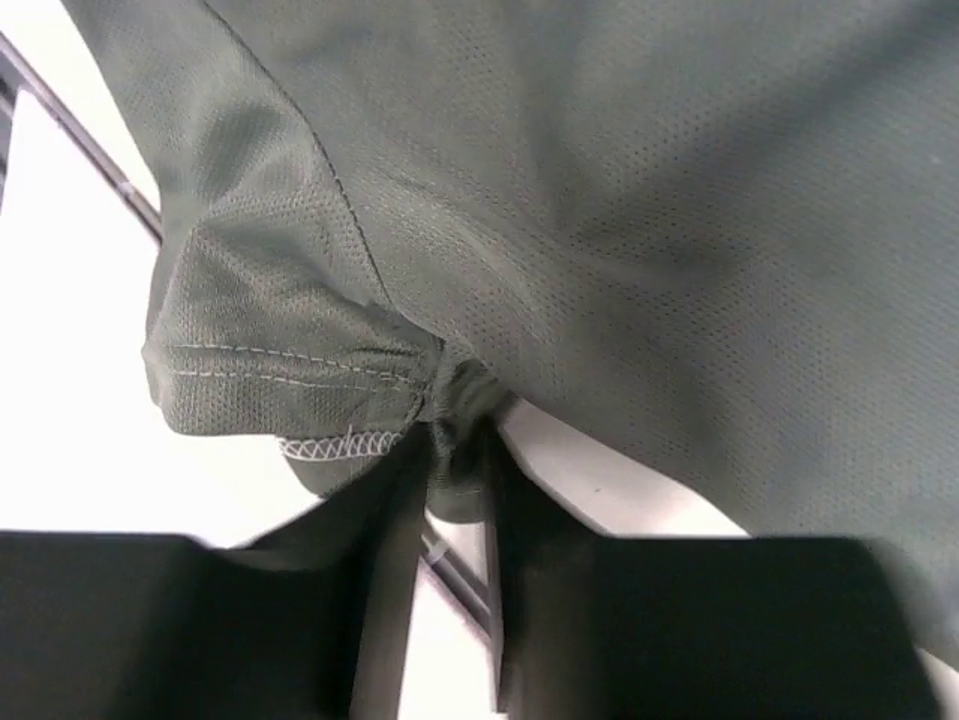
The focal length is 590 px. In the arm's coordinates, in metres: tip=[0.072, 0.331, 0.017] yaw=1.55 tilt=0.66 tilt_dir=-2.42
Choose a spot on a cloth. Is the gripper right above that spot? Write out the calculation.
Cloth: pixel (664, 221)
Where the gripper would land: (455, 434)
Error right in the picture ≈ 0.045 m
Error up in the picture ≈ 0.057 m
Picture right, in the arm's axes = (cos(yaw), sin(yaw)) = (cos(1.55), sin(1.55)) = (0.021, 1.000)
Picture up, in the arm's axes = (-sin(yaw), cos(yaw)) = (-1.000, 0.021)
Move = error right × picture right + error up × picture up = 0.045 × (0.021, 1.000) + 0.057 × (-1.000, 0.021) = (-0.056, 0.046) m
Target = tip + move = (0.072, 0.331) + (-0.056, 0.046) = (0.016, 0.377) m
Length of the move = √((-0.056)² + 0.046²) = 0.072 m
Lined up (within 0.02 m)? 0.072 ≥ 0.02, so no
